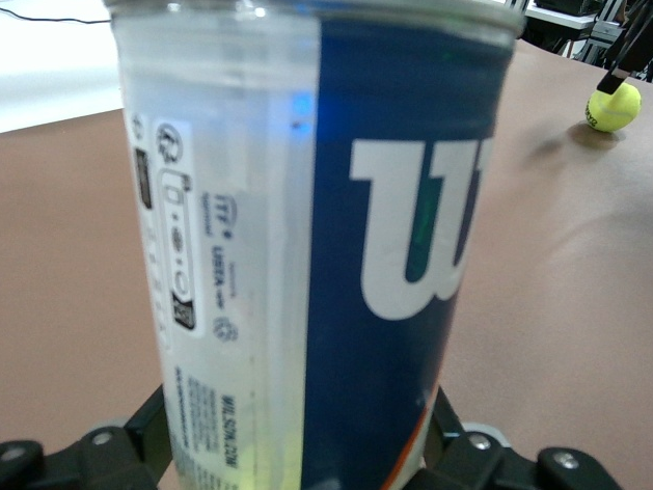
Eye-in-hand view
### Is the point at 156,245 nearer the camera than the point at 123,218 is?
yes

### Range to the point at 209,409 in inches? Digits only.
3.4

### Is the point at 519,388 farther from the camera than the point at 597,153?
no

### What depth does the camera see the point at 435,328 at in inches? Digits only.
3.4

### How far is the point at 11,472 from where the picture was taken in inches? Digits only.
3.6

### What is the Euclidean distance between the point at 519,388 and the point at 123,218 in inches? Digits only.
13.1

